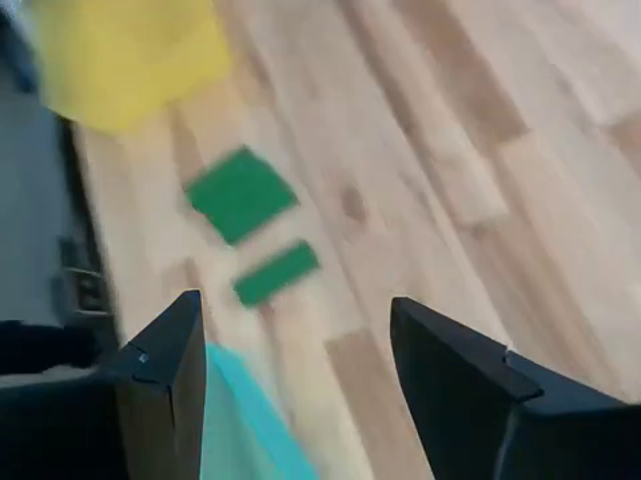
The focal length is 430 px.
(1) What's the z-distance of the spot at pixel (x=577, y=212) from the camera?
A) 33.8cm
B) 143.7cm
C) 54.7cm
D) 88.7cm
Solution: A
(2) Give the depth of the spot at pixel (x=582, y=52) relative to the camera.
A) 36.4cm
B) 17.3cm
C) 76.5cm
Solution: A
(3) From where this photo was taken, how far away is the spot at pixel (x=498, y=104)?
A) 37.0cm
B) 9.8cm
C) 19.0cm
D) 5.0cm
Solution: A
